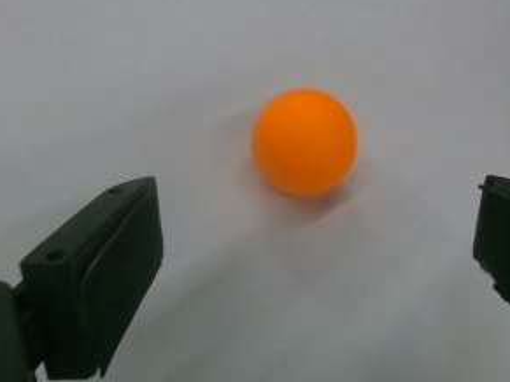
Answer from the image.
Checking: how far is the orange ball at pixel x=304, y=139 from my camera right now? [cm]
approximately 12.9 centimetres
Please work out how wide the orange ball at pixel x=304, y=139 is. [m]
approximately 0.038 metres
